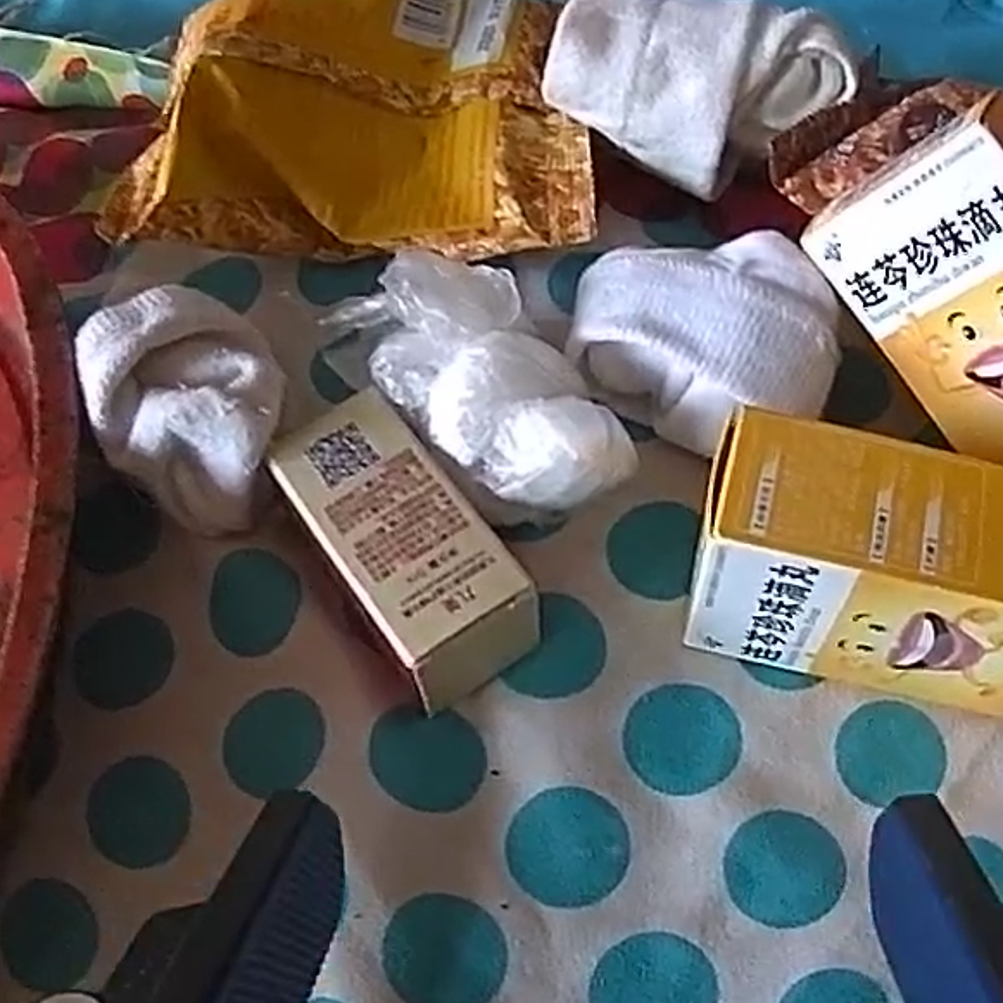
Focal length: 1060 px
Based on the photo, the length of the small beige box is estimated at 0.07 m.
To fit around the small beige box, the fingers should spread 0.03 m.
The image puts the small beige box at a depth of 0.20 m.
